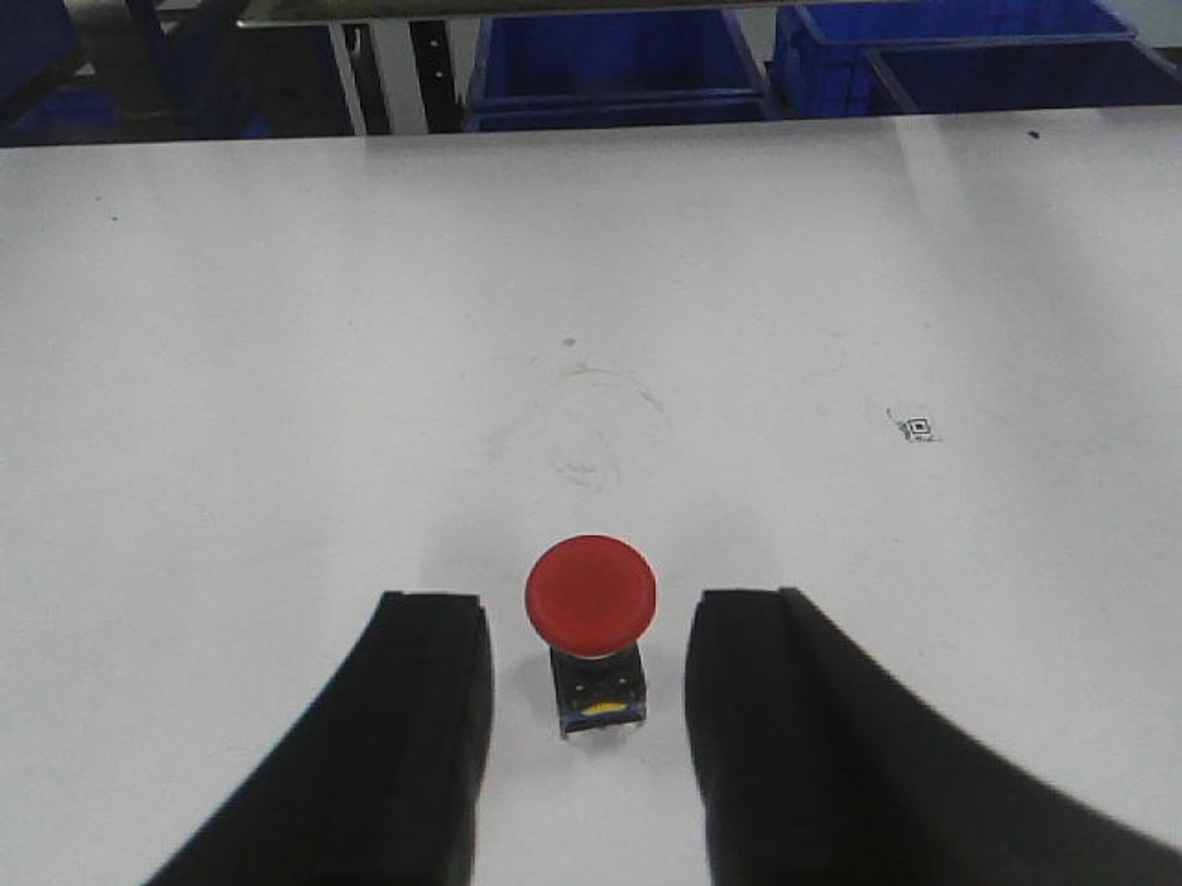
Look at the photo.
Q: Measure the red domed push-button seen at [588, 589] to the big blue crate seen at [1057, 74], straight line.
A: 119.2 centimeters
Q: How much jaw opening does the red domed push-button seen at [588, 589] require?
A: 3.7 centimeters
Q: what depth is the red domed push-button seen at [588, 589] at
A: 26.8 centimeters
